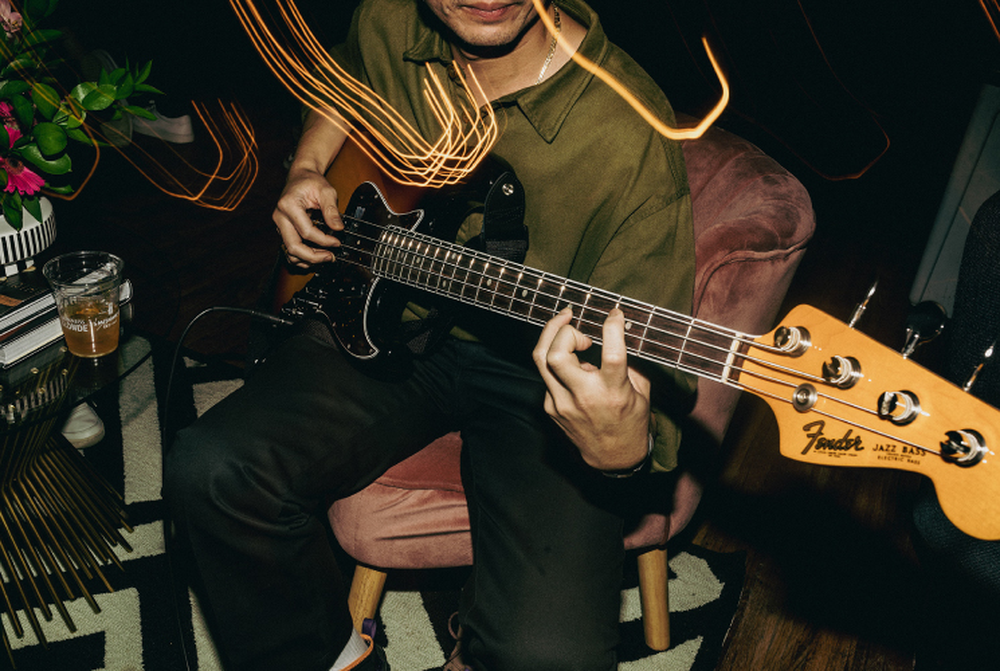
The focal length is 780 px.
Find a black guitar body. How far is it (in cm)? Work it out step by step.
Position in the image: (381, 297)
Endpoints: (320, 332), (497, 160)
Apparent size = sqrt((497 - 320)^2 + (332 - 160)^2) = 247 px
Physical size: about 35.1 cm
Distance from the camera = focal length * physical size / apparent size = 780 * 35.1 / 247 = 110.8 cm
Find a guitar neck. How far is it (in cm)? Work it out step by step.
Position in the image: (556, 297)
Endpoints: (376, 246), (736, 356)
Apparent size = sqrt((736 - 376)^2 + (356 - 246)^2) = 376 px
Physical size: about 45.1 cm
Distance from the camera = focal length * physical size / apparent size = 780 * 45.1 / 376 = 93.6 cm
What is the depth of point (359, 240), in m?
1.137
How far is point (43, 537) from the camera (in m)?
1.285
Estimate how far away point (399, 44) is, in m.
1.236
